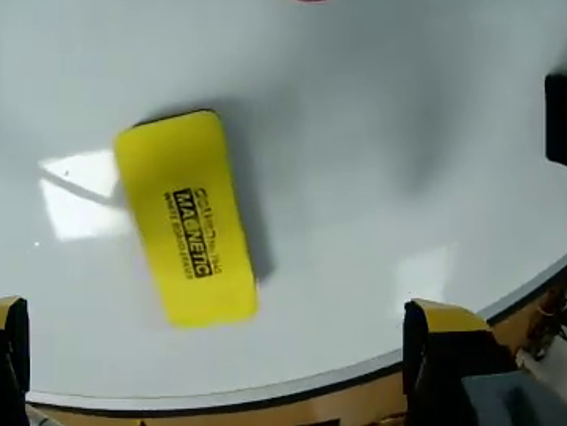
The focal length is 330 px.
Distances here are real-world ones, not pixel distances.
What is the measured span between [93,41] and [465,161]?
0.780ft

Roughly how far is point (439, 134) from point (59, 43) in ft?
0.751

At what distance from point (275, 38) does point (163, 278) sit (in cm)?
13.4

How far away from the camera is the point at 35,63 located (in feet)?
0.418

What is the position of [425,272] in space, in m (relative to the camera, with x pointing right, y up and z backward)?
(0.103, -0.045, -0.223)

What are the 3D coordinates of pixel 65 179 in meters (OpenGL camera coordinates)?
(-0.118, 0.015, -0.153)

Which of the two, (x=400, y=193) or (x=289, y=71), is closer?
(x=289, y=71)

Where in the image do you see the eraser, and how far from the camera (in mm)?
(187, 215), 147 mm

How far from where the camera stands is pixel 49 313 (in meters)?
0.177

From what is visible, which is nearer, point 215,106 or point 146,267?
point 215,106

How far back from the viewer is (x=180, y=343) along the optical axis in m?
0.202

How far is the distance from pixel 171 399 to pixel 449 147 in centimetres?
26.6

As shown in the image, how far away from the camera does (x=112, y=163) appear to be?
156 mm

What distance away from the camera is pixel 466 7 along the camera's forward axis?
0.168m

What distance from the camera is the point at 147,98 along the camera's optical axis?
0.149 meters

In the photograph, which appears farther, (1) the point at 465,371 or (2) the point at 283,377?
(2) the point at 283,377

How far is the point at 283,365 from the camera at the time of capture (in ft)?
0.736

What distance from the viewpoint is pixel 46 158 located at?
14.6cm
